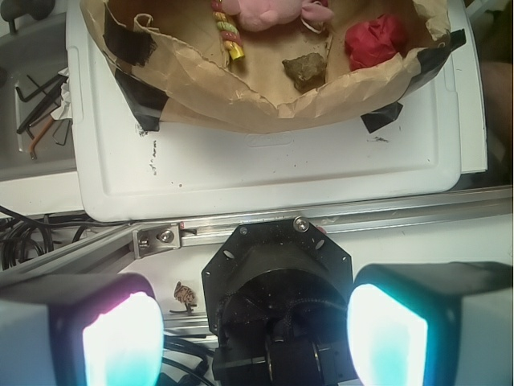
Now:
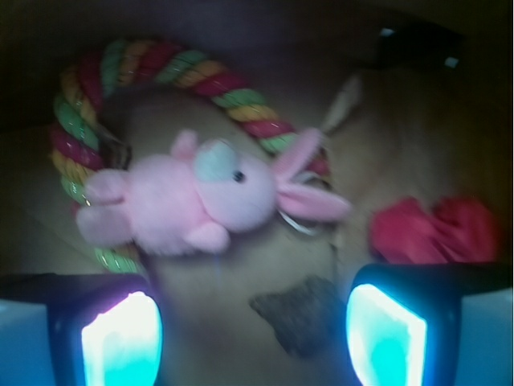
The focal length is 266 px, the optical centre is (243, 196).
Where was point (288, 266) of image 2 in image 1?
[302, 52]
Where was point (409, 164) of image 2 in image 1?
[371, 11]
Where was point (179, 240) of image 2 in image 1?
[257, 17]
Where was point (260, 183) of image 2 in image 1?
out of view
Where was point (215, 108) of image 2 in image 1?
out of view
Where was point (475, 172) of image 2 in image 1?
[400, 11]
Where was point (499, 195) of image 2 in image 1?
[406, 18]
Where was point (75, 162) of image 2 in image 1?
out of view
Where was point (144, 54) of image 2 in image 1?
out of view
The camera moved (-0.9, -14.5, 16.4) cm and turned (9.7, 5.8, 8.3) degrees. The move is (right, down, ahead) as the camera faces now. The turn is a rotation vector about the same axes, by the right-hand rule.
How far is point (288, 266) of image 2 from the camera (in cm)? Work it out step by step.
Same point in image 1: (302, 52)
Lens distortion: small
With the camera's turn undone = (302, 52) rotated by (-9.7, -5.8, -8.3) degrees = (255, 103)
Shift in y = 103 - 266 = -163 px
Pixels from centre = 103 - 196 = -93 px
Depth = (focal length * move down - pixels from centre * move ahead) / shift = (266 * (-14.5) - (-93) * 16.4) / (-163) = (-3857 - (-1525.2)) / (-163) = -2331.8 / (-163) = 14.3 cm
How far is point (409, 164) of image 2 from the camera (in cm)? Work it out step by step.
Same point in image 1: (371, 11)
Lens distortion: too large to triangulate
Depth ≈ 13.8 cm
